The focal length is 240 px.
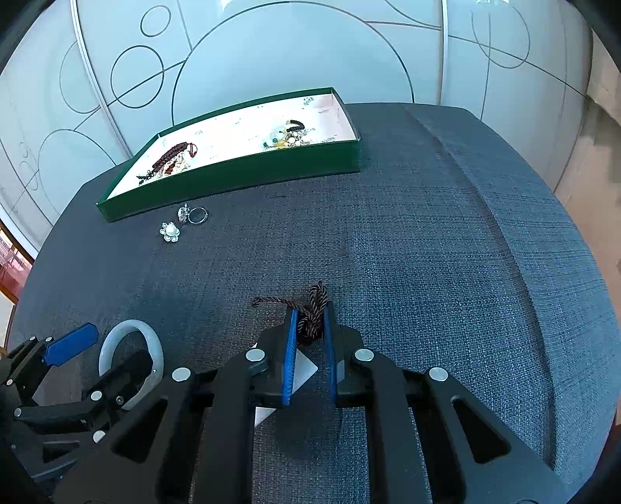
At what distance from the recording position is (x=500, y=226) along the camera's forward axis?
0.15 metres

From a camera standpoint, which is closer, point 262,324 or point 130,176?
point 262,324

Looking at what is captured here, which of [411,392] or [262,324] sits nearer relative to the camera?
[411,392]

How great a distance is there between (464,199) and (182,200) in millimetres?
281

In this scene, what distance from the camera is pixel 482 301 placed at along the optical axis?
0.12 metres

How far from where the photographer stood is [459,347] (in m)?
0.11

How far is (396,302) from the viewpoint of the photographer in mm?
133

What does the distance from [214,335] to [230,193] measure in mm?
144

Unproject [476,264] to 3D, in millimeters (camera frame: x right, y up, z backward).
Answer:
(117, -9, -138)

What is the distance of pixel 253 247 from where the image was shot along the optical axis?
175 millimetres

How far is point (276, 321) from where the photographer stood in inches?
5.36

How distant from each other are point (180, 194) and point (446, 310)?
259 mm

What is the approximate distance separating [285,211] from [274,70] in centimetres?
32.7

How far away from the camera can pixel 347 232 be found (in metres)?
0.17

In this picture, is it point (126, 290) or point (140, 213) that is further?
point (140, 213)

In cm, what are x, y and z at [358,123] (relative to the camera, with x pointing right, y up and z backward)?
(6.6, 17.5, -28.9)

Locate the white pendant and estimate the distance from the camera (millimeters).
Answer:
(304,372), 115 millimeters

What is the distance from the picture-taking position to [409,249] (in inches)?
6.08
